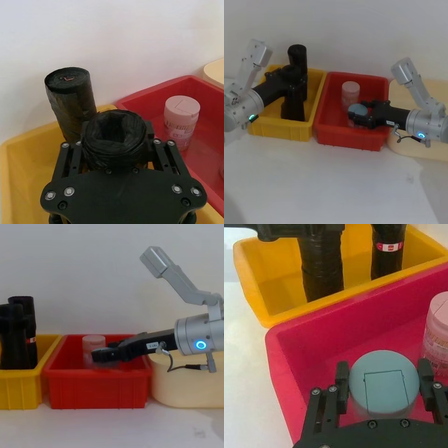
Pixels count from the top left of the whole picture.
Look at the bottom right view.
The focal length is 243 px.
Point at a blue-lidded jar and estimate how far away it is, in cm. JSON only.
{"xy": [383, 391], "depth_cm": 14.6}
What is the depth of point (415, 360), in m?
0.270
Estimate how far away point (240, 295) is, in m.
0.356
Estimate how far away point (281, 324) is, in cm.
21.8
